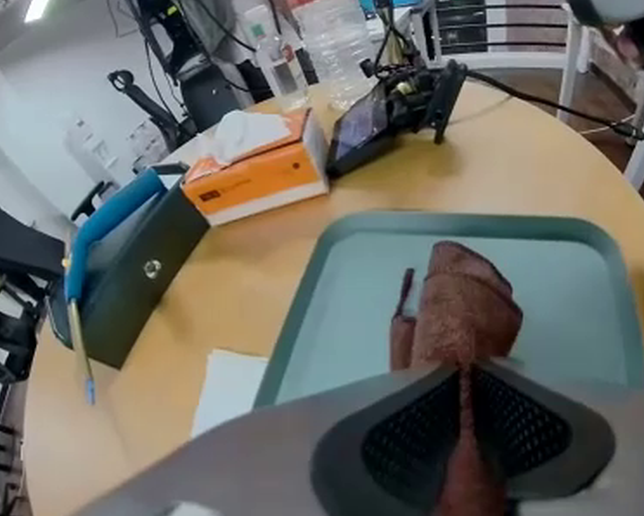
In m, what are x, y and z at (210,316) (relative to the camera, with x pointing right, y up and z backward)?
(-0.109, -0.056, -0.250)

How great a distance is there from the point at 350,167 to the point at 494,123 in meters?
0.187

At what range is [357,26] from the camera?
1.001 ft

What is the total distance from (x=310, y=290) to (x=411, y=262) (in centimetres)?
8.4

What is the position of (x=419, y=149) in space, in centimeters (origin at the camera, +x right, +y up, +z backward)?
(11.0, 12.5, -26.9)

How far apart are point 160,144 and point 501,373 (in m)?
3.983

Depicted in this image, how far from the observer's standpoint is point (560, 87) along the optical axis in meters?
1.183

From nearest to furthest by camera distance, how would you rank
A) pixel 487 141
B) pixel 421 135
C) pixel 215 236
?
pixel 487 141 → pixel 421 135 → pixel 215 236

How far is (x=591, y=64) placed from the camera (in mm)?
1178

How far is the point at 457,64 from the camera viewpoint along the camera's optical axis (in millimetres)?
191

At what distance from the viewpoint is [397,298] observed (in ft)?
0.602

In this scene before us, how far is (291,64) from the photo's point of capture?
1.397 ft

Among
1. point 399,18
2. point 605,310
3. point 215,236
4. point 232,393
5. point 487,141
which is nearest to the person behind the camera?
point 605,310

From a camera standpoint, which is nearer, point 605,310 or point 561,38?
point 605,310

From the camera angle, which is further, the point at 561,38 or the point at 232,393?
the point at 561,38

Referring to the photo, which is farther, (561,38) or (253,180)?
(561,38)

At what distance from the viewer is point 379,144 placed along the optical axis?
24.7cm

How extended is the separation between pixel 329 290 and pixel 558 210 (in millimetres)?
206

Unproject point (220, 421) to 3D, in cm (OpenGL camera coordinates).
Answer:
(-8.1, -12.5, -18.5)

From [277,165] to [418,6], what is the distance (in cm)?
157.3

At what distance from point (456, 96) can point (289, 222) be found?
0.216 m

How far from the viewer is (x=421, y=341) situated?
4.84 inches

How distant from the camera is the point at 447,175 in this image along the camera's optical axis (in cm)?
23.1
